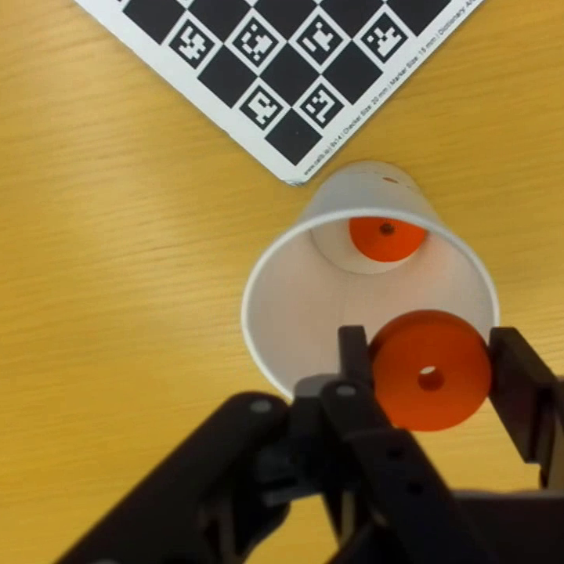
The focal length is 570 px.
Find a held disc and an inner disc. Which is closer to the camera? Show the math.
Held disc: at (429, 376), depth ≈ 16.9 cm
Inner disc: at (386, 240), depth ≈ 28.5 cm
Depths: 16.9 < 28.5
Closer: held disc
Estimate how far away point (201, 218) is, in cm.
30.6
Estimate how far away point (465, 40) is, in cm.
25.7
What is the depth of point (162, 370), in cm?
35.6
